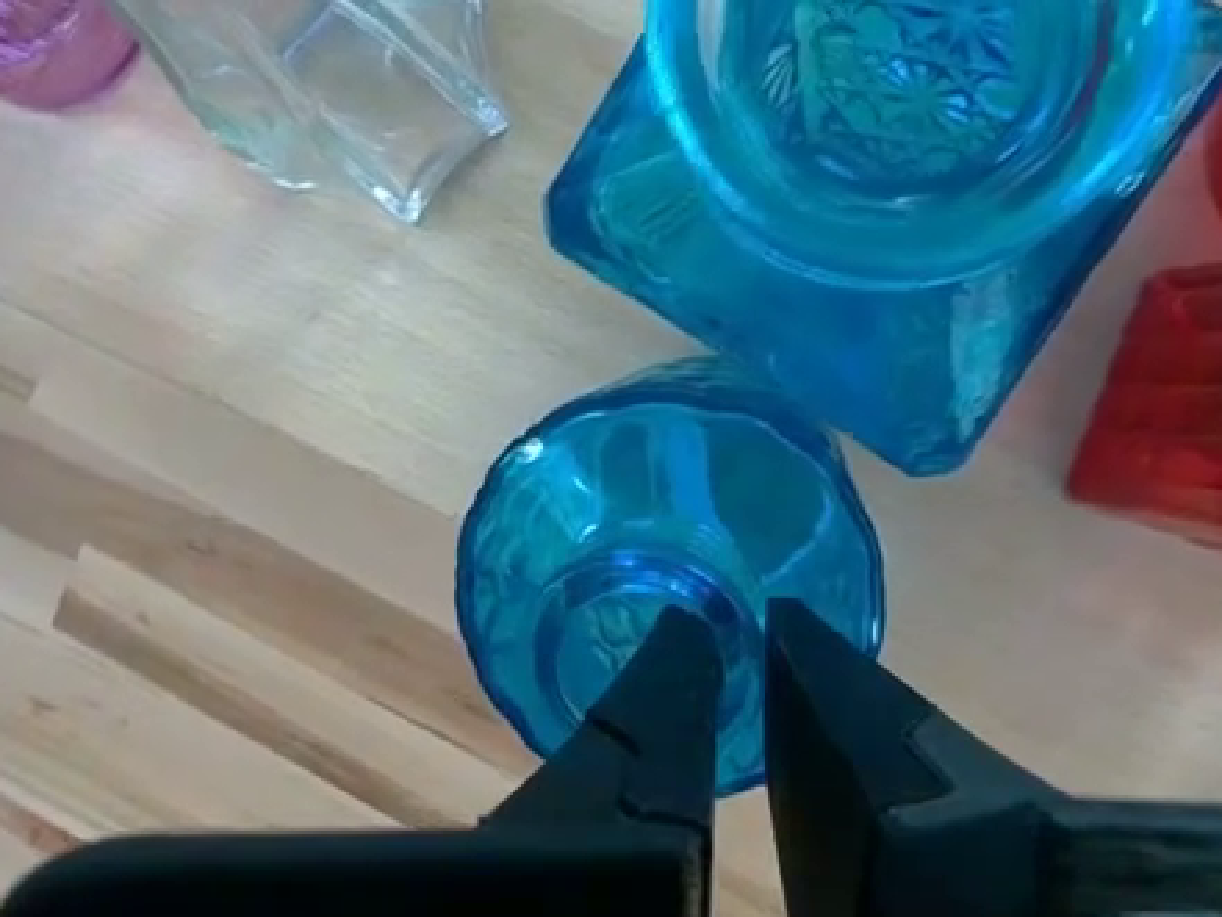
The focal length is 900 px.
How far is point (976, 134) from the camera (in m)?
0.081
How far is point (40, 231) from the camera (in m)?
0.232
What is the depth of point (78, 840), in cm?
41.9
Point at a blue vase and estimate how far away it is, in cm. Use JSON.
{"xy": [666, 500], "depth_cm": 11.5}
